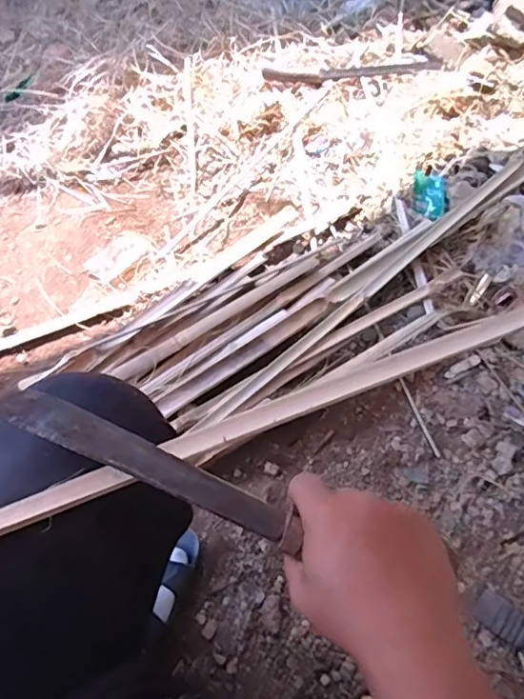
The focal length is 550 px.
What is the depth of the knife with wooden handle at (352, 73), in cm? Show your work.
Edge pixels: (263, 77), (439, 69)
Physical size ≈ 39.2 cm
Size in the image = sqrt((439 - 263)^2 + (77 - 69)^2) = 176 px
Distance = focal length * physical size / size in the image = 550 * 39.2 / 176 = 122.5 cm
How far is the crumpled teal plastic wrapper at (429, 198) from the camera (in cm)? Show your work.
Edge pixels: (431, 173), (431, 220)
Physical size ≈ 9.0 cm
Size in the image = 220 - 173 = 47 px
Distance = focal length * physical size / size in the image = 550 * 9.0 / 47 = 105.3 cm
